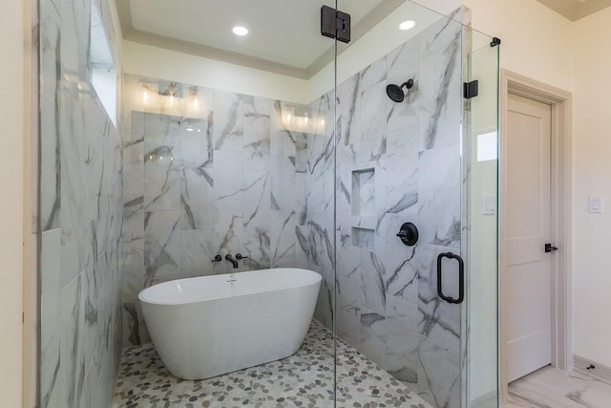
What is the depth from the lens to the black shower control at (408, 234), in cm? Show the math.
Opposite edges: (407, 222), (407, 246)
True size across the line of sight ≈ 16.0 cm
Size in pixels = 246 - 222 = 24 px
Focal length ≈ 280 px
Depth = focal length × true size / size in pixels = 280 × 16.0 / 24 = 186.7 cm
